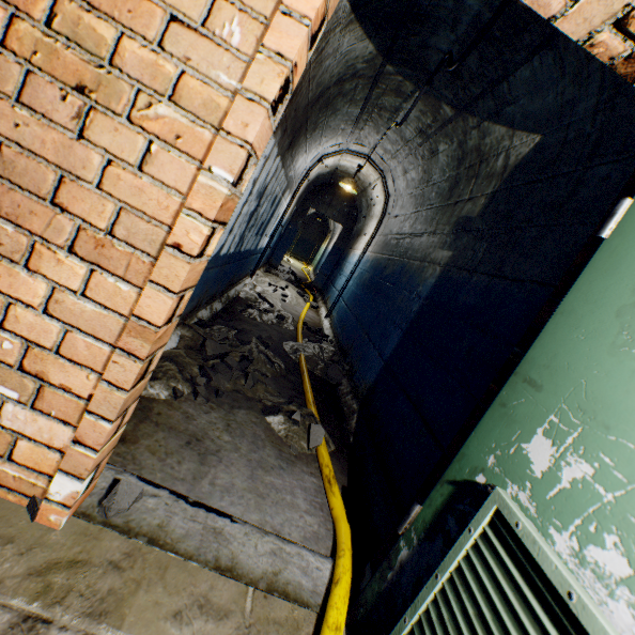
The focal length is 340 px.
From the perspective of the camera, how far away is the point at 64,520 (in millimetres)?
1106

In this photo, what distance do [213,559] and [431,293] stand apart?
7.72 ft

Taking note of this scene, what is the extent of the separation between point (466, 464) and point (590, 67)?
2.23 m

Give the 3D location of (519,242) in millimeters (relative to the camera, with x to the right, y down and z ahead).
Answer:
(1234, -464, 2068)

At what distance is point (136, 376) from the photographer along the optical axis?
3.33 ft

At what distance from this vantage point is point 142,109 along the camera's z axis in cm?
88

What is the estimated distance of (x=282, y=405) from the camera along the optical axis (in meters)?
2.53

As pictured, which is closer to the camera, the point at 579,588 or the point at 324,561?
the point at 579,588

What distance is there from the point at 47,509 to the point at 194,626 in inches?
22.8

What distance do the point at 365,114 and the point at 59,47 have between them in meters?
4.22

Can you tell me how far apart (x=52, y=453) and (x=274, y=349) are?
9.03 feet

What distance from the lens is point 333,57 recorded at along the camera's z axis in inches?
102

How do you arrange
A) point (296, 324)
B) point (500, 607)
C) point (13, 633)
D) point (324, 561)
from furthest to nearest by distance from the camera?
point (296, 324)
point (324, 561)
point (13, 633)
point (500, 607)

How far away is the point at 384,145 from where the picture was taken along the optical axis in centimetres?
521

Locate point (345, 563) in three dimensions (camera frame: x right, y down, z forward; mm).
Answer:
(123, 1055, 1495)

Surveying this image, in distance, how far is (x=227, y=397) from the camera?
239 cm

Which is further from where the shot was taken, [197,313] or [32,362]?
[197,313]

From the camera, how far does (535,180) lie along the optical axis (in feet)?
7.23

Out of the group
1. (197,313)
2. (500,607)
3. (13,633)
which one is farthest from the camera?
(197,313)

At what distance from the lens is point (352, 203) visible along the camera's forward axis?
31.5 feet

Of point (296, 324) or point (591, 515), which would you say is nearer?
point (591, 515)

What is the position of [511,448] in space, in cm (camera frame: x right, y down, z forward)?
(57, 38, 100)

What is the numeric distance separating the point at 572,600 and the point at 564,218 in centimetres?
175
